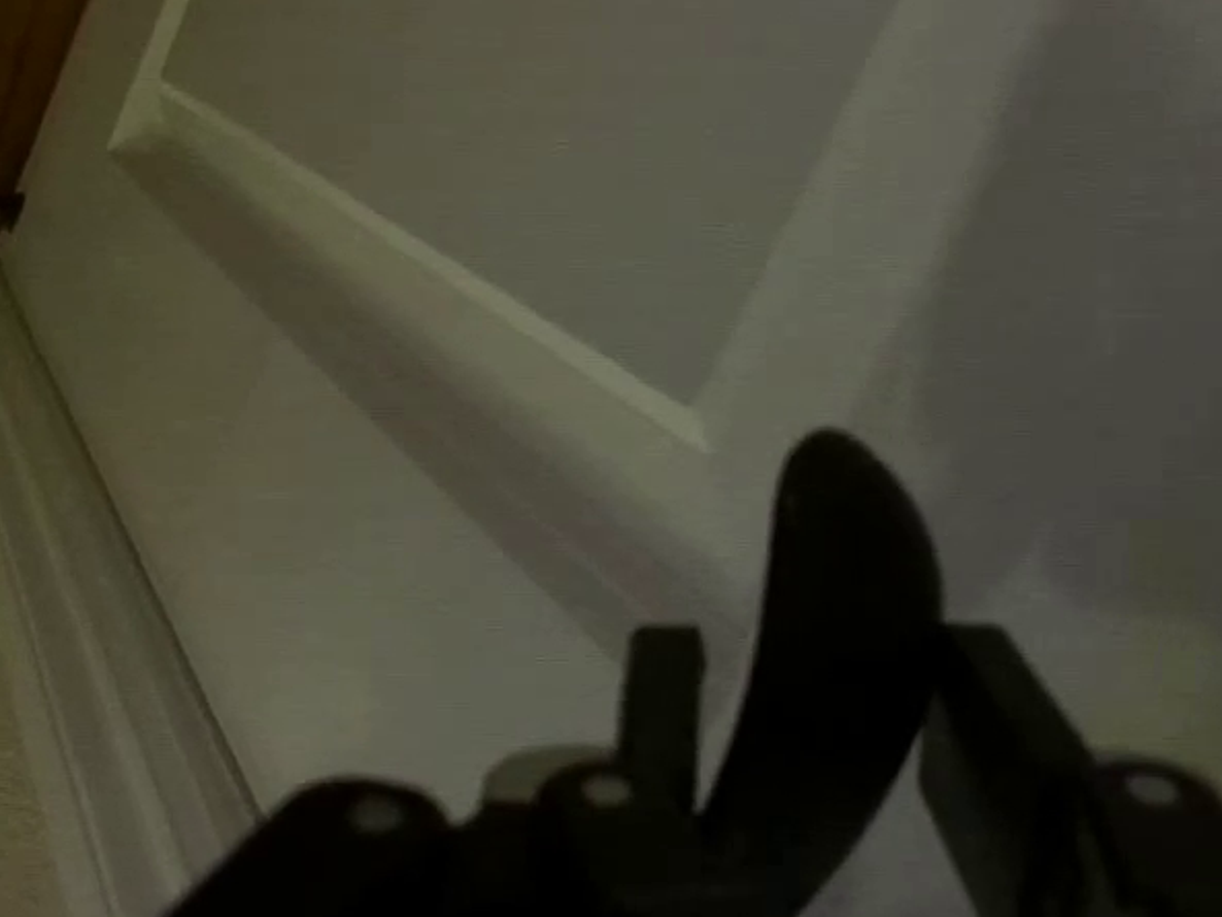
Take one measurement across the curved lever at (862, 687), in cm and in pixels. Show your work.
Actual size: about 2.0 cm
Edge pixels: (752, 662), (929, 703)
Apparent size = sqrt((929 - 752)^2 + (703 - 662)^2) = 182 px
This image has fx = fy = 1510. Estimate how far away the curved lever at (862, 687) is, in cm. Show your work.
Distance = focal length * actual size / apparent size = 1510 * 2.0 / 182 = 16.6 cm
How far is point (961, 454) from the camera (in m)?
0.238
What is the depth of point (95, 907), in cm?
44.5
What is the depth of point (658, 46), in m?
0.350
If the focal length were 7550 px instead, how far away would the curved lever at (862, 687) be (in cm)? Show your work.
Distance = focal length * actual size / apparent size = 7550 * 2.0 / 182 = 83.0 cm
